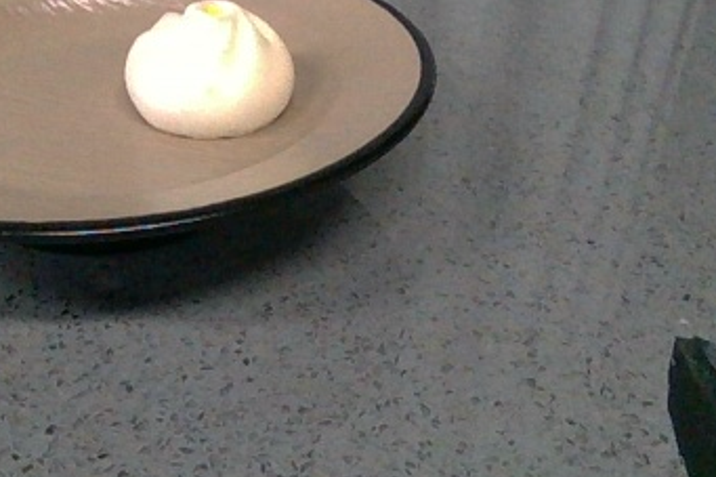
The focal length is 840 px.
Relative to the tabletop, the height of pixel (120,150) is 1.8 centimeters.
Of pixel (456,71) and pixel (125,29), pixel (125,29) is higher.
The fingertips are 8.4 centimeters off the tabletop.
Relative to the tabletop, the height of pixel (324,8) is 4.3 centimeters.
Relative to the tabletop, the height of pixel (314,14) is 4.2 centimeters.
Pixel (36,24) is 3.3 centimeters above the tabletop.
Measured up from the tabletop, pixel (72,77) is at 2.2 centimeters.
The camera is 15.4 centimeters above the tabletop.
